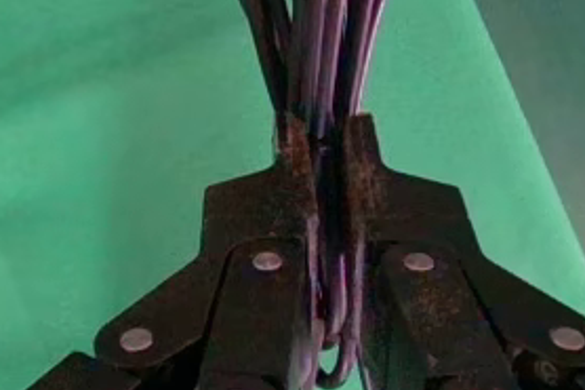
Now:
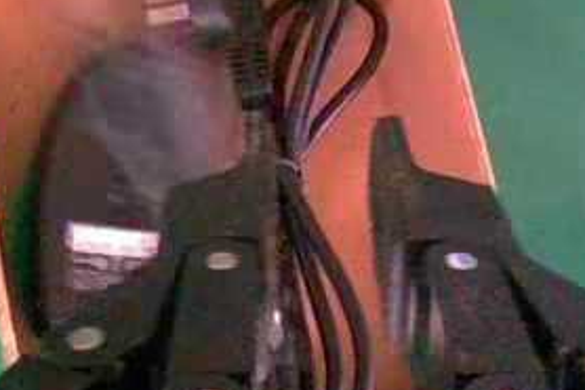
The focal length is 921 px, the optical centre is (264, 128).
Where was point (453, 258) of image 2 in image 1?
on the gripper
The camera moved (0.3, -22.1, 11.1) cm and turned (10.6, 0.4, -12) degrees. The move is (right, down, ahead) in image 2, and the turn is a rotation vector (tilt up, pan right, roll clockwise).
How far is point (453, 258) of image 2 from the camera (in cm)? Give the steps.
Same point in image 1: it moves with the camera, so can't triangulate
Depth ≈ 11.2 cm
